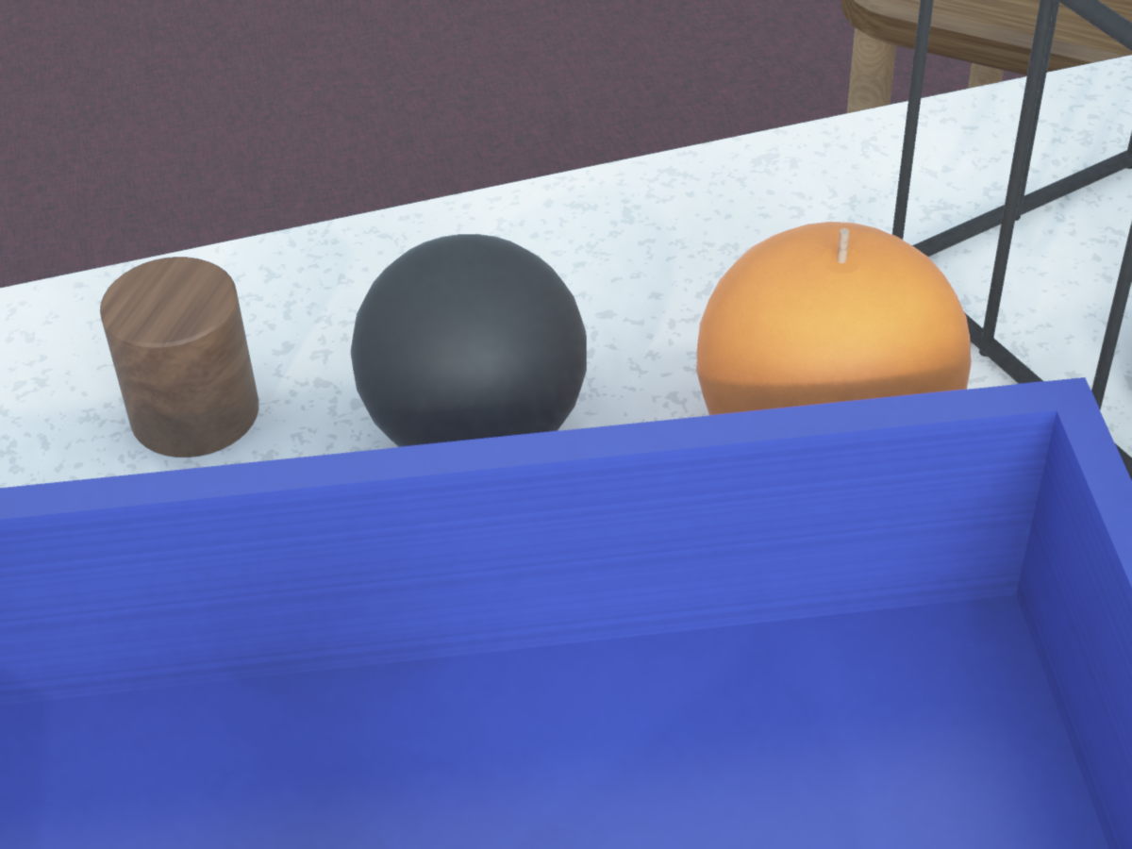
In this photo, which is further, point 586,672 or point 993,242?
point 993,242

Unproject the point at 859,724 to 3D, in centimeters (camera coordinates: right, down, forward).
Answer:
(7.7, 7.8, 49.3)

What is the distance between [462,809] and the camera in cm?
47.8

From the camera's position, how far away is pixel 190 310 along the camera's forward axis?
1.798ft

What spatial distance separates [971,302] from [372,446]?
199 millimetres

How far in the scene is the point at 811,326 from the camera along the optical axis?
50.8cm

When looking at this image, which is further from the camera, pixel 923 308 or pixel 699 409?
pixel 699 409

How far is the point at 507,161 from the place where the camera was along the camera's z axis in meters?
1.843

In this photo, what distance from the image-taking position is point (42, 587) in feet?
1.554

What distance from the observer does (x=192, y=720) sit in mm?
500

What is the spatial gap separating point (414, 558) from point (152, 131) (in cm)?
149.7

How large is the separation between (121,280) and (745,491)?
203 millimetres

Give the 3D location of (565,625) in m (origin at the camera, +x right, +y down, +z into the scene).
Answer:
(0.000, 0.054, 0.509)

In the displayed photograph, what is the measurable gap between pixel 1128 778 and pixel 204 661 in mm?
237

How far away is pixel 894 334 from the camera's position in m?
0.507

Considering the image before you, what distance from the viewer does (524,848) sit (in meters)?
0.470

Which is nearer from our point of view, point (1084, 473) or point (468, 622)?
point (1084, 473)
